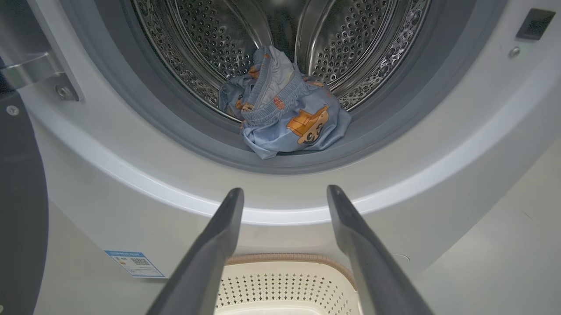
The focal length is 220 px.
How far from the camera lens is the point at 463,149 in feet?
0.66

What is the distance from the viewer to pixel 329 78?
0.52m

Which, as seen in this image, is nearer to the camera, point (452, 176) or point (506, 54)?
point (506, 54)

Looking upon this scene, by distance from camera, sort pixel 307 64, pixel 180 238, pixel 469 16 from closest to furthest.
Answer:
pixel 469 16 → pixel 180 238 → pixel 307 64

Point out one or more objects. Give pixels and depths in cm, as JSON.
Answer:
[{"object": "grey gasket", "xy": [175, 131], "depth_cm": 21.5}, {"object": "blue label", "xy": [133, 264], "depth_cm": 36.2}]

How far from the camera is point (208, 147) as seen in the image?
0.23 metres

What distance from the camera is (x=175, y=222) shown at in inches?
10.63

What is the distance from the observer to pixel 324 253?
12.84 inches

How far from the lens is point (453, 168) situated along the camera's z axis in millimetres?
216

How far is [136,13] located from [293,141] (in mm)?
212

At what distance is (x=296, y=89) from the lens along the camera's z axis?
269mm

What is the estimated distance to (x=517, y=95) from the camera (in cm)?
16.7

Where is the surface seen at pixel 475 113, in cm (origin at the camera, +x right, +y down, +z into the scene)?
(17.6, -3.5, 18.7)

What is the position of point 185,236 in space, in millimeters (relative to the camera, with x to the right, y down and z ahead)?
(-131, 118, 295)

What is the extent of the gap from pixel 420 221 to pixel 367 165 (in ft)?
0.46

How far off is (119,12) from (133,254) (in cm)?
34.1

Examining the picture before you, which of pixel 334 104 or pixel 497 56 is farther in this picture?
pixel 334 104

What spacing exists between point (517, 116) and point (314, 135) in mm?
181
